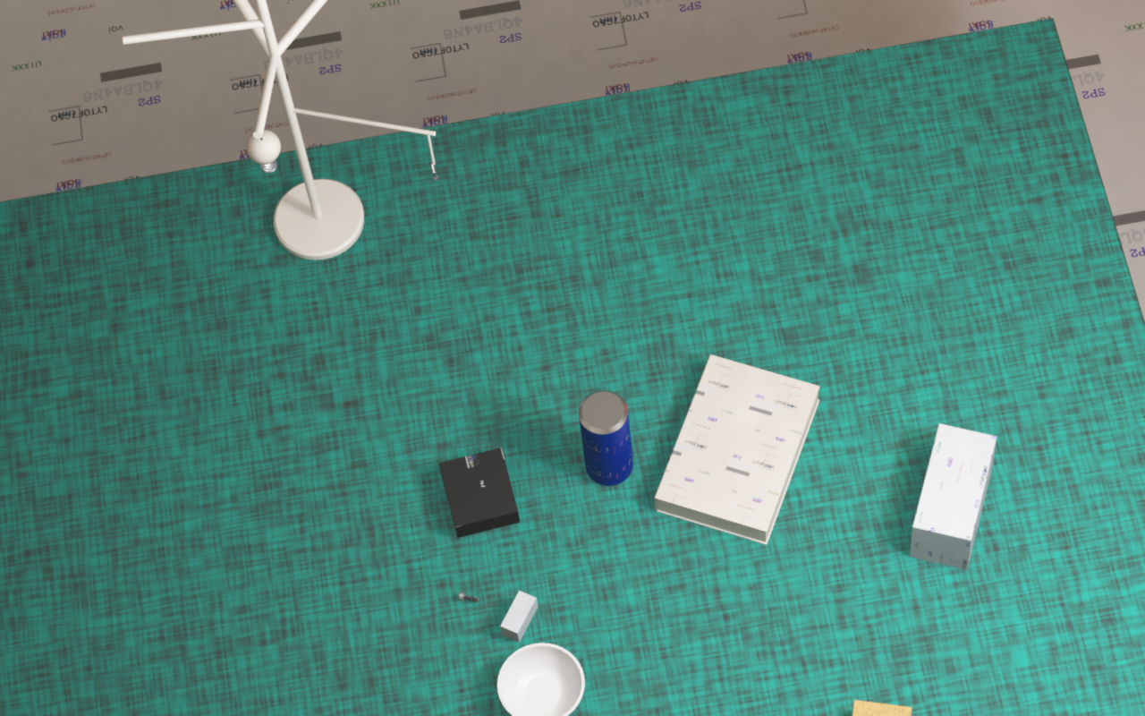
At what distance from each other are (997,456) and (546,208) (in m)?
0.60

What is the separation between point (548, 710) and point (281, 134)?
1397mm

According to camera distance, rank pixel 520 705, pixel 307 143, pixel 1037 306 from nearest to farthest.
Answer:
pixel 520 705
pixel 1037 306
pixel 307 143

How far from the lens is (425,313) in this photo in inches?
131.43

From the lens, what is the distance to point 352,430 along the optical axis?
128.81 inches

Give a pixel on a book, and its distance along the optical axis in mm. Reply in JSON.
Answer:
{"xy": [737, 449], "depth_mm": 3193}

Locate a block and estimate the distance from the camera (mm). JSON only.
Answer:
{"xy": [519, 616], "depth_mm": 3125}

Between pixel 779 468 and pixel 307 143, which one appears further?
pixel 307 143

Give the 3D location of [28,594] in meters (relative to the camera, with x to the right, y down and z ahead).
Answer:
(-0.596, 0.259, 3.200)

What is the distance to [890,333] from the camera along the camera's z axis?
3.29 metres

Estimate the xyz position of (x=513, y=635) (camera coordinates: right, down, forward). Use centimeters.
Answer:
(-6.4, 29.7, 312.8)

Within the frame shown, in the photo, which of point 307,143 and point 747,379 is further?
point 307,143

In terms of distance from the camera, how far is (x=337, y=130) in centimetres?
423.5

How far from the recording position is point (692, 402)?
3.22m

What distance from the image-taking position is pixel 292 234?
338.4 centimetres

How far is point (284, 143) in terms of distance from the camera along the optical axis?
166.53 inches

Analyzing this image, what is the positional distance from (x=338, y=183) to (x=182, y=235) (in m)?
0.19

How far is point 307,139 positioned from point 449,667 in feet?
4.28

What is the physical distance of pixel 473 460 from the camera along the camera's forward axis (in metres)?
3.21
